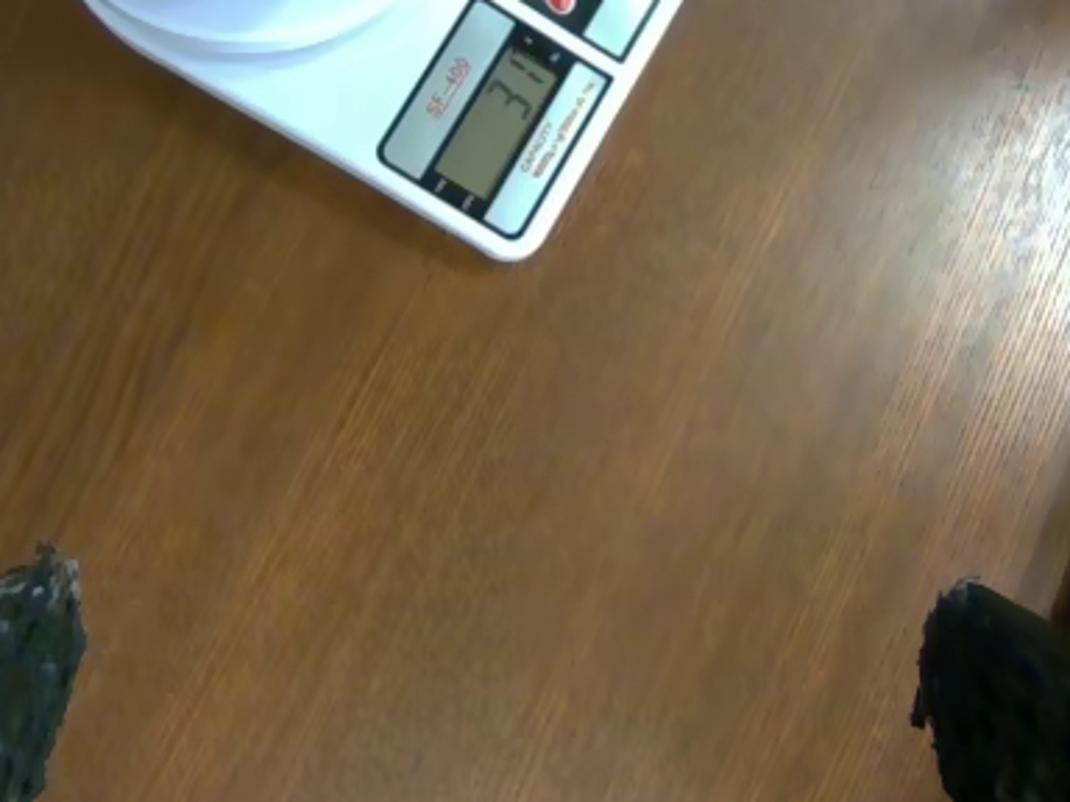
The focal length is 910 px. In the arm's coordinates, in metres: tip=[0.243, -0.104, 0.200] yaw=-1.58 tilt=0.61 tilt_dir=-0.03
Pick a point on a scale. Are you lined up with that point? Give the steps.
Scale: pixel (544, 54)
Where the gripper would land if lowered vertically: (503, 504)
Offset right in the image ≈ 0.013 m
Offset up in the image ≈ 0.152 m
Image right, in the arm's axes = (cos(yaw), sin(yaw)) = (cos(-1.58), sin(-1.58)) = (-0.009, -1.000)
Image up, in the arm's axes = (-sin(yaw), cos(yaw)) = (1.000, -0.009)
Move = offset right × image right + offset up × image up = 0.013 × (-0.009, -1.000) + 0.152 × (1.000, -0.009) = (0.152, -0.014) m
Goal = tip + move = (0.243, -0.104) + (0.152, -0.014) = (0.395, -0.118) m
Distance to move = √(0.152² + (-0.014)²) = 0.153 m
Lined up (within 0.02 m)? 0.153 ≥ 0.02, so no
